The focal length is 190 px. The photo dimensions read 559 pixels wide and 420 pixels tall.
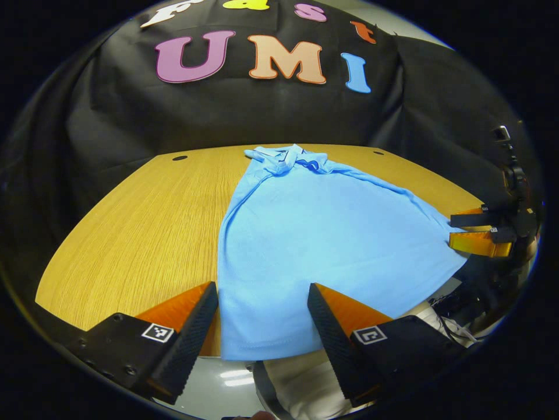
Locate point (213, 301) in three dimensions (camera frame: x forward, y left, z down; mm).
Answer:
(126, 51, 84)

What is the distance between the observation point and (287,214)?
0.257m

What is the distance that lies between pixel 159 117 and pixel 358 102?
86.1 cm

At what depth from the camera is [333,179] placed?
1.226 ft

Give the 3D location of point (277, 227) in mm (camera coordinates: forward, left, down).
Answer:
(231, 2, 25)

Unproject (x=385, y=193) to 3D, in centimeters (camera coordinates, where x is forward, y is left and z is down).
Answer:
(32.6, -21.1, -3.7)

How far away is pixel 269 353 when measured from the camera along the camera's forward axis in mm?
98

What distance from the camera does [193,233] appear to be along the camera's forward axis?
0.705 ft

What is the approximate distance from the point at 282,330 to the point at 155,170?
1.787ft

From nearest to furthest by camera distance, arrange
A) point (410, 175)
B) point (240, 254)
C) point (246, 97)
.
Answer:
point (240, 254) → point (410, 175) → point (246, 97)

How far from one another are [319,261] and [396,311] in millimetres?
102

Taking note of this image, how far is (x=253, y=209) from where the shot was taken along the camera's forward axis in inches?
10.48

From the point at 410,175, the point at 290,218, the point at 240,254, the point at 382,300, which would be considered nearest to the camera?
the point at 382,300

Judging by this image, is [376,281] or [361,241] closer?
[376,281]

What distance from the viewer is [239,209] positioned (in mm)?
266

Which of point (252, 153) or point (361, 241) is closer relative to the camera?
point (361, 241)

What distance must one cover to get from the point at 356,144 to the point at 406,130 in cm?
29.0

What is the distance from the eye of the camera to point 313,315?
0.405 ft

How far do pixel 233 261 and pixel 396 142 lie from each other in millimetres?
953

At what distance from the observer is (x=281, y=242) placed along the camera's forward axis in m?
0.207

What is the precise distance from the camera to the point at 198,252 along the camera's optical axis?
0.186 m

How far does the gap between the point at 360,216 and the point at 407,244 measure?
0.282 ft

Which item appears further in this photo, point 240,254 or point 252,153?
point 252,153
